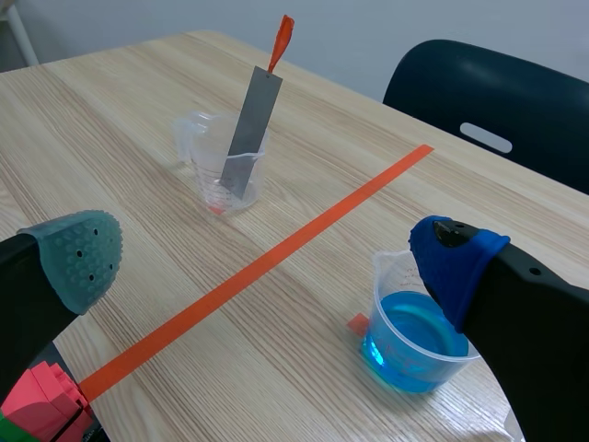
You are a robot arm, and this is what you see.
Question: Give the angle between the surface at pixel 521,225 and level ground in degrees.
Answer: Around 0 deg.

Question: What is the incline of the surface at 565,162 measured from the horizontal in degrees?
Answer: Around 81 deg.

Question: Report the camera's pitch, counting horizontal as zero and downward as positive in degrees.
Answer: Around 45 deg.

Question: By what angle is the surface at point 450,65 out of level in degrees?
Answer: Around 71 deg.

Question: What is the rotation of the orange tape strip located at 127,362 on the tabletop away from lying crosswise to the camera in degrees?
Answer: Around 45 deg.

